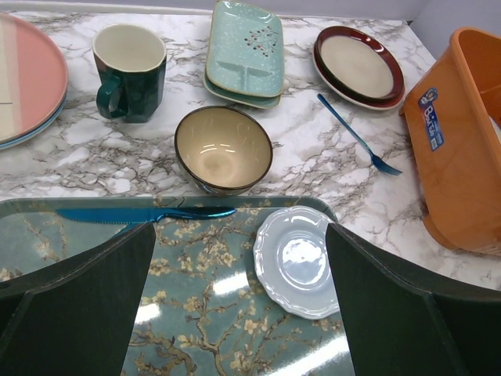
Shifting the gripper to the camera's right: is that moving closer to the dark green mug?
no
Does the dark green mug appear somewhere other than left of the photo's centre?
no
